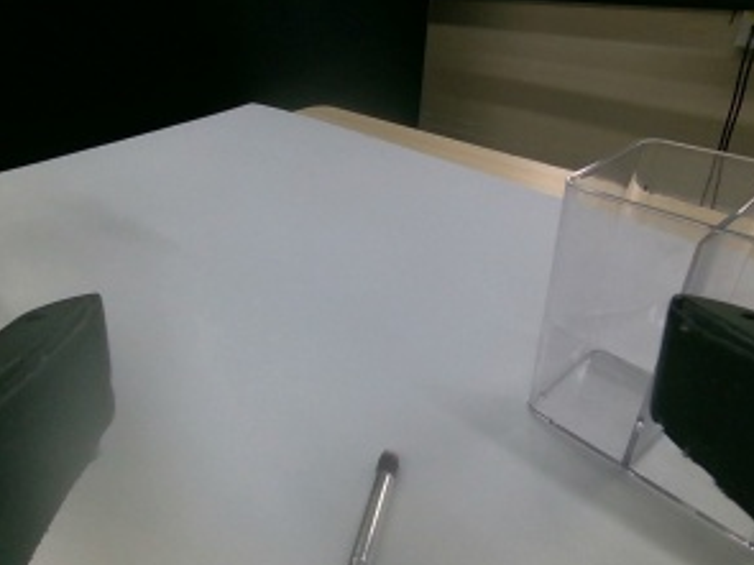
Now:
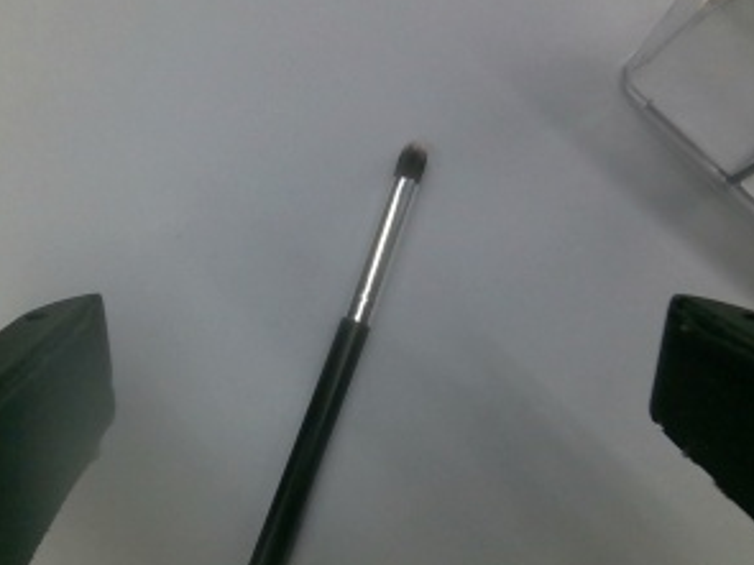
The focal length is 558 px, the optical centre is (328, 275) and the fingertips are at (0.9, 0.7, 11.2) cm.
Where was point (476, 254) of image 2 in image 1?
[446, 527]
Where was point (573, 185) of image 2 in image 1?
[511, 476]
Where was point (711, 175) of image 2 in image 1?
[610, 465]
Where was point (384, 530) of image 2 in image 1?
out of view
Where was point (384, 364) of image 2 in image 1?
out of view
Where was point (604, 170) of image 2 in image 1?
[531, 465]
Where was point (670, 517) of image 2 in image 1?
out of view
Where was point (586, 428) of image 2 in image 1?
out of view
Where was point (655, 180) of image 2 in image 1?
[570, 471]
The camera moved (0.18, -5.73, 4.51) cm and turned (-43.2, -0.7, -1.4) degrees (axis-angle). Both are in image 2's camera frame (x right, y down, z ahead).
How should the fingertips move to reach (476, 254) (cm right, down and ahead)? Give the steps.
In image 1: (446, 527)
Lens distortion: small
Corrected for the turn = (446, 527) rotated by (43.2, 0.7, 1.4) degrees = (448, 87)
Shift in y = 87 - 254 = -167 px
Pixels from centre = 87 - 275 = -188 px
Depth = (focal length * move down - pixels from centre * move ahead) / shift = (558 * (-5.73) - (-188) * 4.51) / (-167) = (-3197.34 - (-847.88)) / (-167) = -2349.46 / (-167) = 14.1 cm
Right of the camera = (x - centre x) * depth / focal length = (476 - 328) * 14.1 / 558 = 3.7 cm
Down from the camera = (y - centre y) * depth / focal length = (254 - 275) * 14.1 / 558 = -0.5 cm
From the fingertips = (right, down, depth) - fingertips = (3.7, -0.5, 14.1) - (0.9, 0.7, 11.2) = (2.8, -1.2, 2.9) cm
Is that point where the fingertips would close? no
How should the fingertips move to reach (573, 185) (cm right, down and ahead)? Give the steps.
In image 1: (511, 476)
Lens distortion: small
Corrected for the turn = (511, 476) rotated by (43.2, 0.7, 1.4) degrees = (523, 39)
Shift in y = 39 - 185 = -146 px
Pixels from centre = 39 - 275 = -236 px
Depth = (focal length * move down - pixels from centre * move ahead) / shift = (558 * (-5.73) - (-236) * 4.51) / (-146) = (-3197.34 - (-1064.36)) / (-146) = -2132.98 / (-146) = 14.6 cm
Right of the camera = (x - centre x) * depth / focal length = (573 - 328) * 14.6 / 558 = 6.4 cm
Down from the camera = (y - centre y) * depth / focal length = (185 - 275) * 14.6 / 558 = -2.4 cm
From the fingertips = (right, down, depth) - fingertips = (6.4, -2.4, 14.6) - (0.9, 0.7, 11.2) = (5.5, -3.1, 3.4) cm
Is that point where the fingertips would close? no
